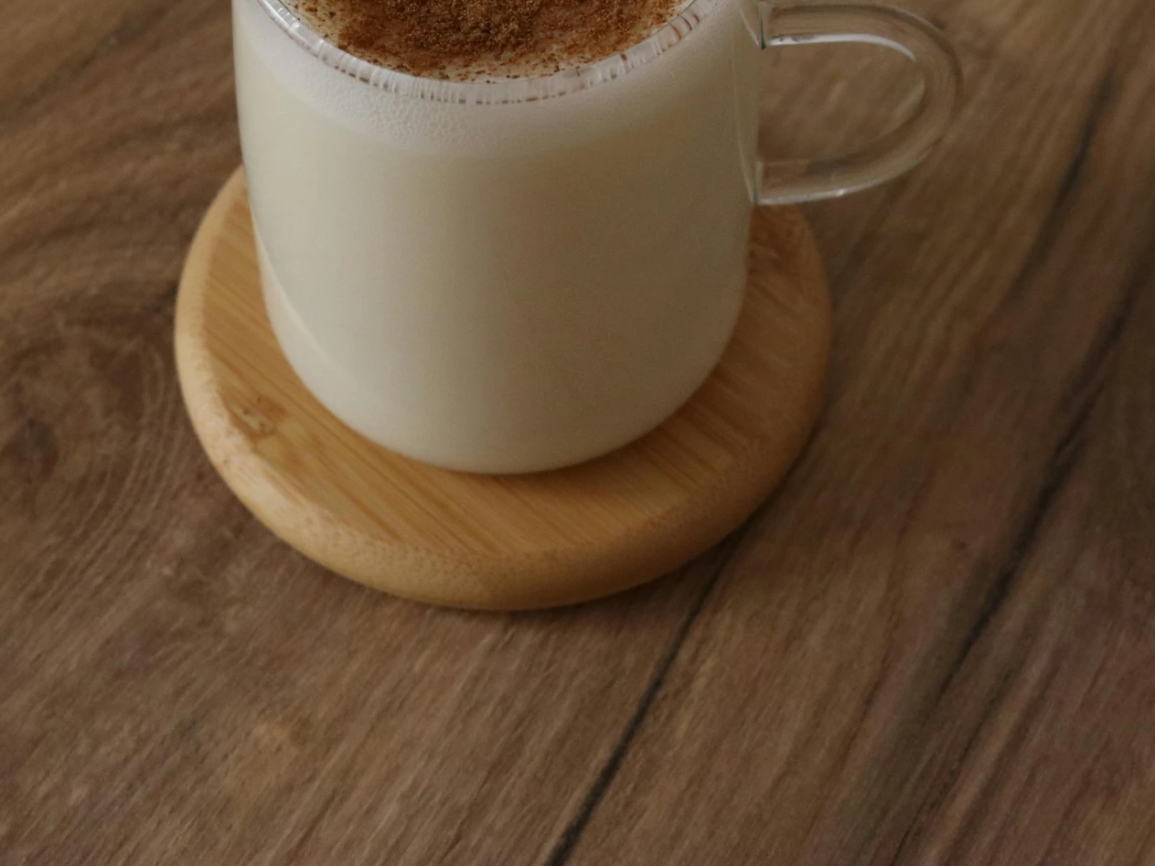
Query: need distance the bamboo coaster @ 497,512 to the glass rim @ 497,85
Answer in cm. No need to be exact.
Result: About 10 centimeters
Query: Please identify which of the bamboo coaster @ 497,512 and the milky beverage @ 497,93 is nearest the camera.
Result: The milky beverage
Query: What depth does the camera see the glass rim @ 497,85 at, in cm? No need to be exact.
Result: About 46 centimeters
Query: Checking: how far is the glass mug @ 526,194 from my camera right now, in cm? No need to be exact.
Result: About 47 centimeters
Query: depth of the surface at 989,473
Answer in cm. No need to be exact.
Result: About 54 centimeters
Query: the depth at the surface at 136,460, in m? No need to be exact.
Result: About 0.55 meters
